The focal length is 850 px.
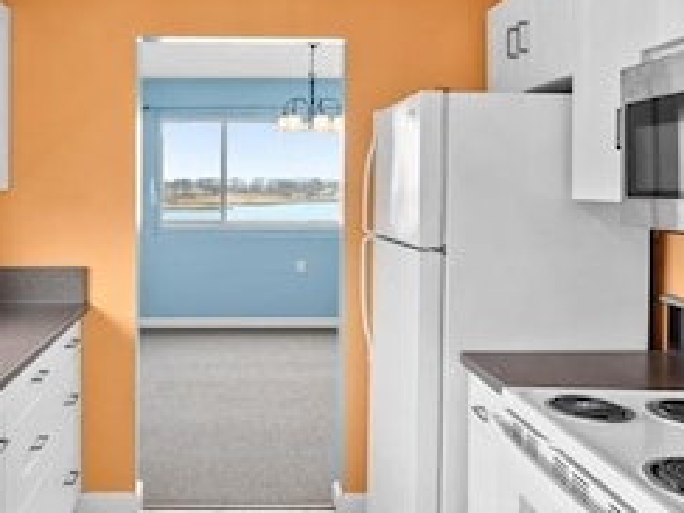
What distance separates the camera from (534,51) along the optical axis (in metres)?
2.93

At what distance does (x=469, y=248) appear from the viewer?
2647 millimetres

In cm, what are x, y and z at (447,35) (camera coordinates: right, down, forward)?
(43, -95, 362)

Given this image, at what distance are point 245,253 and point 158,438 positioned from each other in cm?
329

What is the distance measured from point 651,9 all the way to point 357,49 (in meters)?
1.67

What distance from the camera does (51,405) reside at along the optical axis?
2932 millimetres

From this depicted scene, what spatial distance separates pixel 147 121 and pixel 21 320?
4.61 m

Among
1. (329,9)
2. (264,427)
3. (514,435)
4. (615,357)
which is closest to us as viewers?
(514,435)

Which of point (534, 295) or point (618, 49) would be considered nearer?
point (618, 49)

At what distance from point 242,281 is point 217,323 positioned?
17.5 inches

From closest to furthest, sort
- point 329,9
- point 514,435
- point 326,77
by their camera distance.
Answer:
point 514,435, point 329,9, point 326,77

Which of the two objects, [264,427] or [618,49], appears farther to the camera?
[264,427]

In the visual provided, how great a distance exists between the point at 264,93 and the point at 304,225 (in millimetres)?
1260

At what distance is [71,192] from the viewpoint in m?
3.49

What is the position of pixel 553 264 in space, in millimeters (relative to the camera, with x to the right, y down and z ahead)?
(627, 15, 2696)

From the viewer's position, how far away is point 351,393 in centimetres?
368

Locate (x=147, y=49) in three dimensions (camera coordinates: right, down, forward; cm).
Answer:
(-150, -159, 625)

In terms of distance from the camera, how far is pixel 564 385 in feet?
7.21

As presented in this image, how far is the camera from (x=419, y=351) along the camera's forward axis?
2.70 m

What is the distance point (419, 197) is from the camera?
2674 mm

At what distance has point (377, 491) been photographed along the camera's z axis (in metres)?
3.30

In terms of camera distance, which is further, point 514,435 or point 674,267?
point 674,267

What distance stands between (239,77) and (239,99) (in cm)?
22
